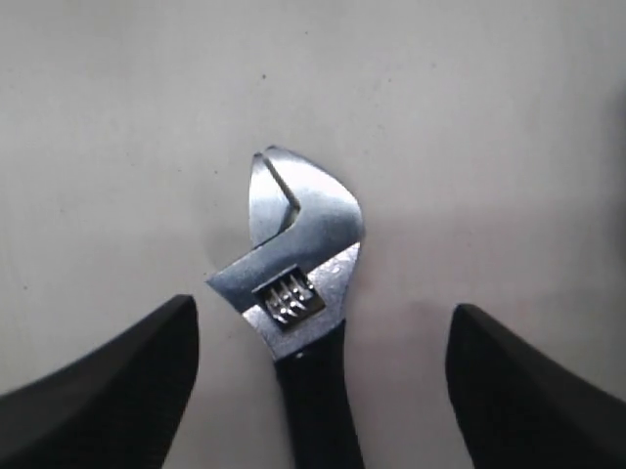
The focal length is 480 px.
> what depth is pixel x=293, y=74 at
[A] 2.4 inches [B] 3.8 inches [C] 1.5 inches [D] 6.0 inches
[D]
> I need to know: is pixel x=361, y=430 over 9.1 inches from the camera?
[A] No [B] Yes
[A]
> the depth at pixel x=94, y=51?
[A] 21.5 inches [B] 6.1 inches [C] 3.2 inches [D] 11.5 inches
[B]
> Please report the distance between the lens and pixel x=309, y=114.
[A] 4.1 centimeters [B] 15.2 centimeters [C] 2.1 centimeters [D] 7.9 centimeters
[B]
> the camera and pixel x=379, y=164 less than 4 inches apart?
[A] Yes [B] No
[B]
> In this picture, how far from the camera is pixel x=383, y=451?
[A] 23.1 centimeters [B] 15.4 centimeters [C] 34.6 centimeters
[B]
